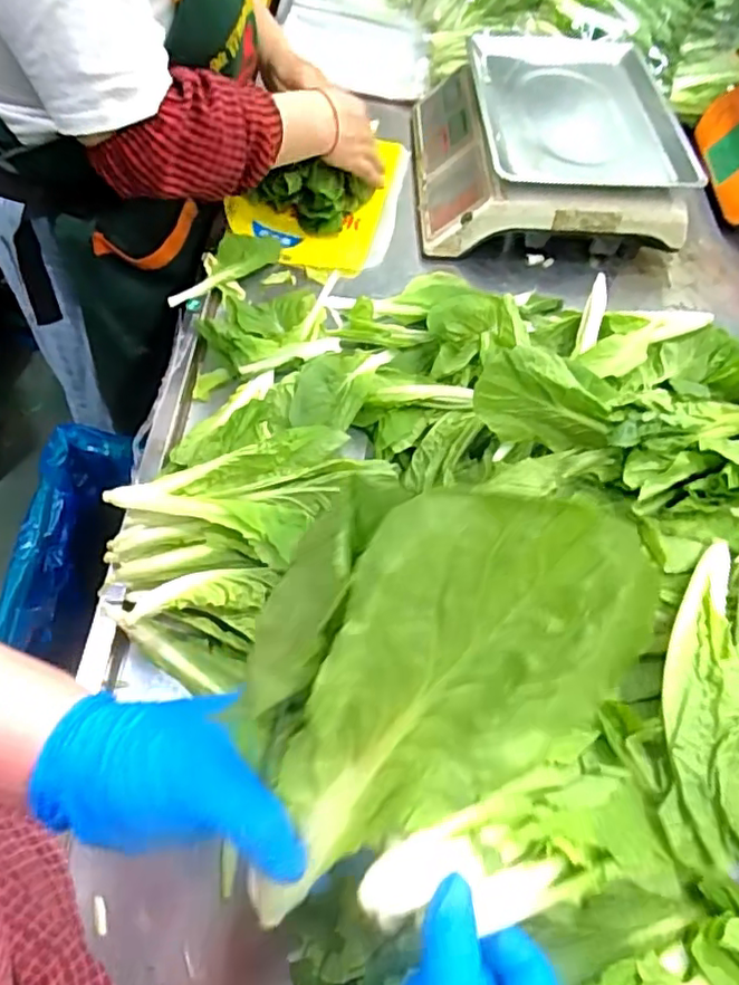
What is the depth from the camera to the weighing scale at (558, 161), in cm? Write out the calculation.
Edges: (413, 169), (704, 171)
Actual size across the view: about 37.9 cm
Apparent size = sqrt((704 - 413)^2 + (171 - 169)^2) = 291 px
Focal length: about 670 px
Distance = focal length * actual size / apparent size = 670 * 37.9 / 291 = 87.3 cm
